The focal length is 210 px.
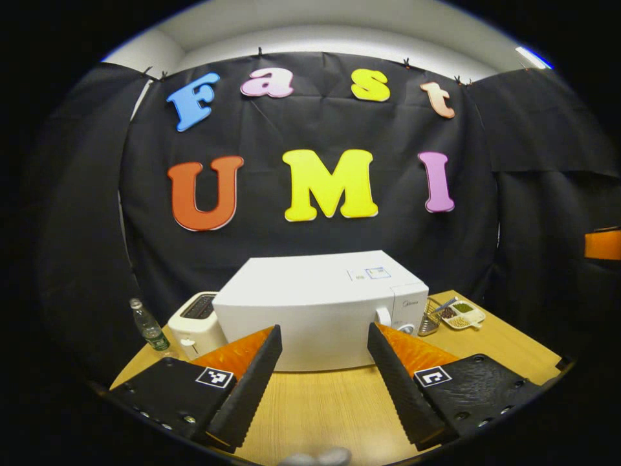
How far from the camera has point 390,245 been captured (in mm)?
744

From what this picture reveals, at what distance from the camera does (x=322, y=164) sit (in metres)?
0.707

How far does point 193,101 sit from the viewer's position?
595mm

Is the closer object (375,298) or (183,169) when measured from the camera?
(375,298)

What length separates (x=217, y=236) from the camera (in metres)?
0.681

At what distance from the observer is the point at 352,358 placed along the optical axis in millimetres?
344

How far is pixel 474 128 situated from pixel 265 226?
44.60 inches

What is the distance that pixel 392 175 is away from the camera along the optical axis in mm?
729

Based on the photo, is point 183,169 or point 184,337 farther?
point 183,169

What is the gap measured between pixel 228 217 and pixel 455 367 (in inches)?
28.71

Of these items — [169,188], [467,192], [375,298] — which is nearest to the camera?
[375,298]

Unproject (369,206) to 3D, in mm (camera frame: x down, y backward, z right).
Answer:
(-111, -735, 217)

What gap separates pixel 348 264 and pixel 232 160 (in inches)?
22.17

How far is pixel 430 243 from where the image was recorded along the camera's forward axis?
2.450ft

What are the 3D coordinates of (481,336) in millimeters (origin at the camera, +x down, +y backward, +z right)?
(333, -356, 471)

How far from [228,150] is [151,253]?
1.762 ft

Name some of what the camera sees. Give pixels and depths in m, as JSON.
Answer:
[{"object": "shut microwave", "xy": [317, 310], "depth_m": 0.314}]

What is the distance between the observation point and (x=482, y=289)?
2.519ft
